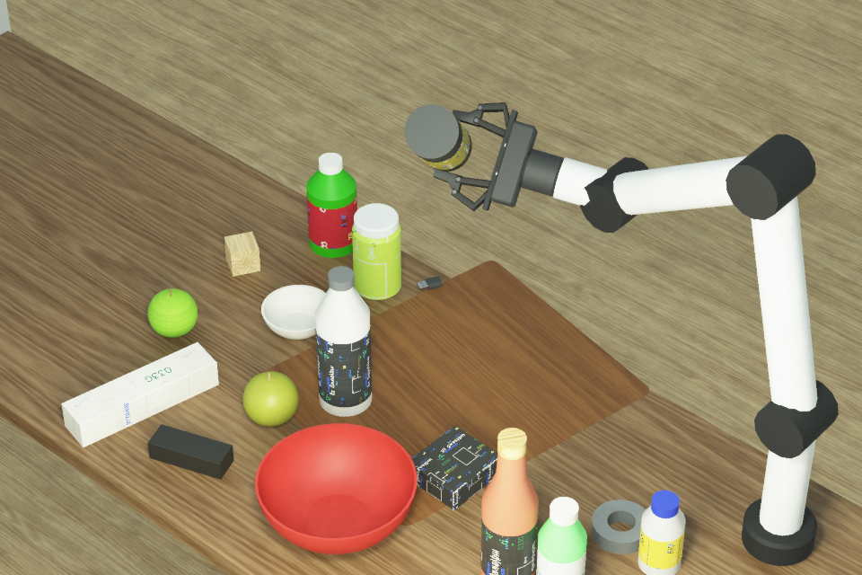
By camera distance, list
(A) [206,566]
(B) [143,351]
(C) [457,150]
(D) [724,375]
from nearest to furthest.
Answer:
(C) [457,150]
(B) [143,351]
(A) [206,566]
(D) [724,375]

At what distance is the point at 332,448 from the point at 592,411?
324mm

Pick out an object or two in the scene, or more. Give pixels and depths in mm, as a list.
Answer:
- bottle [437,137]: 2355 mm

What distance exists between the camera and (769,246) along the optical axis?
2.163 metres

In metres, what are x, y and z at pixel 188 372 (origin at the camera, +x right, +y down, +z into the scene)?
(-0.290, 0.101, 2.581)

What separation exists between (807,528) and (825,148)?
216.1cm

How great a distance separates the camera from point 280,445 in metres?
2.453

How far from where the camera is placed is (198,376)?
259.0 cm

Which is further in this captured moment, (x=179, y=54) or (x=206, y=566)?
(x=179, y=54)

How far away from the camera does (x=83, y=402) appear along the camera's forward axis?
2.542 metres

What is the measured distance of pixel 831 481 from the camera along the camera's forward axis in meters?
3.723

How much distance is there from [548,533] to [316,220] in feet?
2.168

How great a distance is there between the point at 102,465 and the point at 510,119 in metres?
0.621

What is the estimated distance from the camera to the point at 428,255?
4.184 metres

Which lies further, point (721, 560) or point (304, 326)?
point (304, 326)

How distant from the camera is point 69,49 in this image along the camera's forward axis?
4.718 meters

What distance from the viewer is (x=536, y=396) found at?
2.603 m

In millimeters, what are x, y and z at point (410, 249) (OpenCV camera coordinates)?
(-39, -74, 4199)
